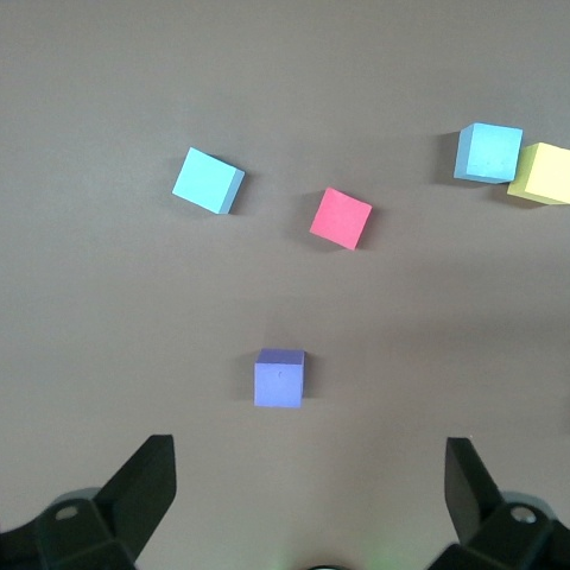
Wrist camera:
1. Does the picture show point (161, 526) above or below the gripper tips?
Below
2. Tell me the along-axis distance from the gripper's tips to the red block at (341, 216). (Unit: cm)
Approx. 41 cm
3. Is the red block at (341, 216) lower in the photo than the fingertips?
No
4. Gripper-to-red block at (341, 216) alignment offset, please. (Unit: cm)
1 cm right, 12 cm up
